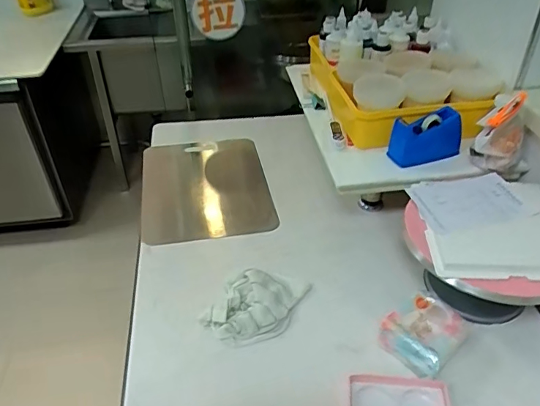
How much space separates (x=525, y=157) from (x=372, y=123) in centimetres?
31.5

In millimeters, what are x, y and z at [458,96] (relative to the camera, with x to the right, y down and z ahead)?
(397, -224, 998)

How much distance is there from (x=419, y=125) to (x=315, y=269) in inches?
13.74

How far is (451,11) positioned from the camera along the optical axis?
1.179 m

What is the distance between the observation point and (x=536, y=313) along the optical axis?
842 millimetres

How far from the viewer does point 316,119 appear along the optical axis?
114.7cm

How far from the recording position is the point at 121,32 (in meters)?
2.220

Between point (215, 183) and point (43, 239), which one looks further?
point (43, 239)

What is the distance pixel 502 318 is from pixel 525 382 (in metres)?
0.127

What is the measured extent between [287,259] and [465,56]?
0.686 m

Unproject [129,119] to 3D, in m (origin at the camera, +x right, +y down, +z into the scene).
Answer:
(-0.735, -0.439, 2.483)

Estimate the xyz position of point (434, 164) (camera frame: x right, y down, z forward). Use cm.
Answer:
(33.0, -7.7, 95.2)

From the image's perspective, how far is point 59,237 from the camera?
7.456ft

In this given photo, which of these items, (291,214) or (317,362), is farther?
(291,214)

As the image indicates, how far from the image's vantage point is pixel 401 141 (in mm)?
945

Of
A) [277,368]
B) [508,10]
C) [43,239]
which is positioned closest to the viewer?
[277,368]

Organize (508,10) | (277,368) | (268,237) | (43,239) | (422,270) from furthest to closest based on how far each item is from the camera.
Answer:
1. (43,239)
2. (508,10)
3. (268,237)
4. (422,270)
5. (277,368)

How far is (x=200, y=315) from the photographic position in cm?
82.2

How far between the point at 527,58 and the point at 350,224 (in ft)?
1.582

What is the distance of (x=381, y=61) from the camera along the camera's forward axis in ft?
3.675

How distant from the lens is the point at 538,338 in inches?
31.39

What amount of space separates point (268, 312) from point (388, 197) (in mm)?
426
